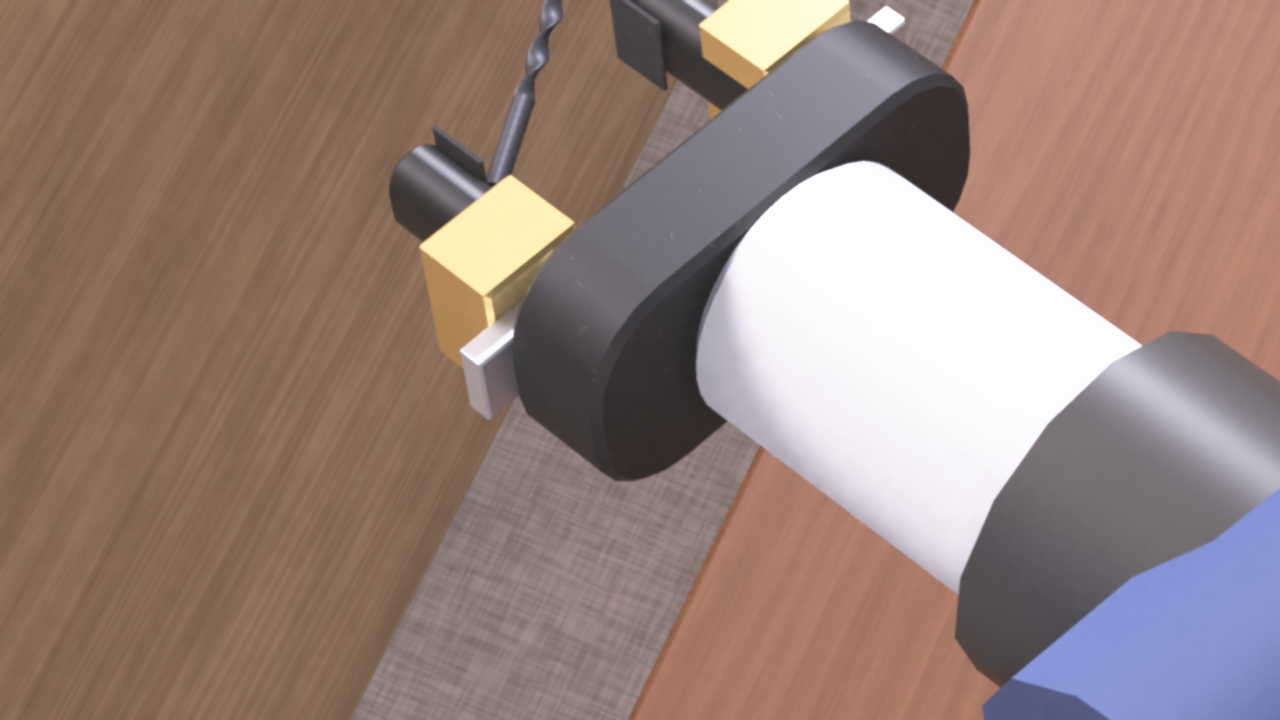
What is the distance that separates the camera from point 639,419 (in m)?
0.867

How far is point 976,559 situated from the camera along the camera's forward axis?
2.676ft

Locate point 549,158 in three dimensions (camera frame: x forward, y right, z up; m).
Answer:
(1.934, -0.038, 0.085)

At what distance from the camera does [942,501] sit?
0.829 m

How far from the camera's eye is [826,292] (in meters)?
0.845

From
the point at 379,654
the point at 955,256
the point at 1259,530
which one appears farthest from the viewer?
the point at 379,654

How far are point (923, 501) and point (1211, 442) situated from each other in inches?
2.29

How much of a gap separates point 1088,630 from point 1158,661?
22 mm

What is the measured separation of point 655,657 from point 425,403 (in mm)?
184

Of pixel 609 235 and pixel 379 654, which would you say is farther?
pixel 379 654

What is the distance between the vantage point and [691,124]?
2120 millimetres

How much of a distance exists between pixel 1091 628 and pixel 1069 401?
5.2 centimetres

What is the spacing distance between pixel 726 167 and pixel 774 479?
0.788 feet

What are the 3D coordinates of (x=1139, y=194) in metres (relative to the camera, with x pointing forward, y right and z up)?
(1.132, 0.123, 0.041)

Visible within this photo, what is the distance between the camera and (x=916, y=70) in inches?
34.63

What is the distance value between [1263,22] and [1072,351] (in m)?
0.345

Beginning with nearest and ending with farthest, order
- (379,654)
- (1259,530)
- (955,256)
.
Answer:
(1259,530) < (955,256) < (379,654)

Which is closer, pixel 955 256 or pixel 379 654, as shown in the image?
pixel 955 256

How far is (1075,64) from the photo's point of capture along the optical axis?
114.9 centimetres

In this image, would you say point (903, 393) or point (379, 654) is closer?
point (903, 393)

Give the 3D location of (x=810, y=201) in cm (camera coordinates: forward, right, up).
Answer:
(85.6, 3.2, 3.0)

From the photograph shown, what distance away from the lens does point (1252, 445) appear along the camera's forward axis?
2.634 ft

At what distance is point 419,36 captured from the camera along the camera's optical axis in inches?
65.05
